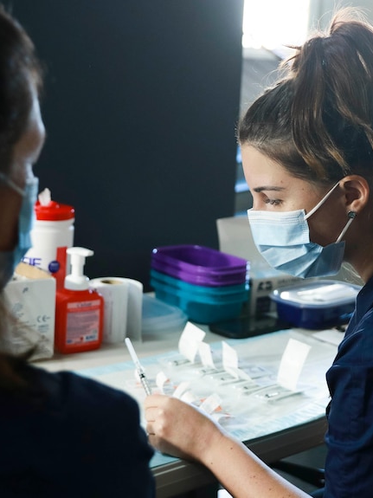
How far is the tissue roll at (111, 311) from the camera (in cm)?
156.4
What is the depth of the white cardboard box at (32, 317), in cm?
142.0
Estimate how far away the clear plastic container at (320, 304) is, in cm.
174.7
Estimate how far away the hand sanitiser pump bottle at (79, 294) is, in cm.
150.2
